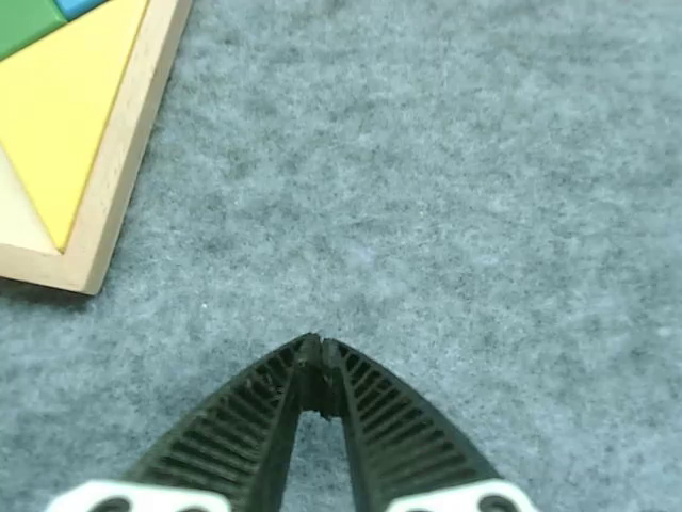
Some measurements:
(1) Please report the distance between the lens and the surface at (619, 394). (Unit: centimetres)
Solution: 13.5
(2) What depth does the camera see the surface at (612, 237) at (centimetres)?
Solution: 14.4
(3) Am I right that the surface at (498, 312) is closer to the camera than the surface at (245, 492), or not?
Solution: No
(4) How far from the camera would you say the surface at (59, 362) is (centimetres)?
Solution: 14.2
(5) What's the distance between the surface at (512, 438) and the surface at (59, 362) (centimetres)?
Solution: 13.2
